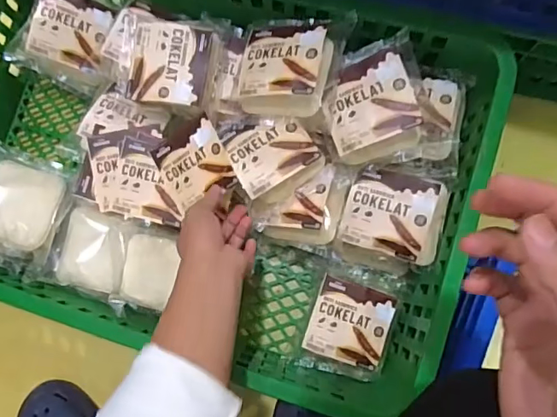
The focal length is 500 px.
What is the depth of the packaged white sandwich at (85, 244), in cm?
59.5
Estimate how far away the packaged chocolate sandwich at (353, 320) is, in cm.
58.4
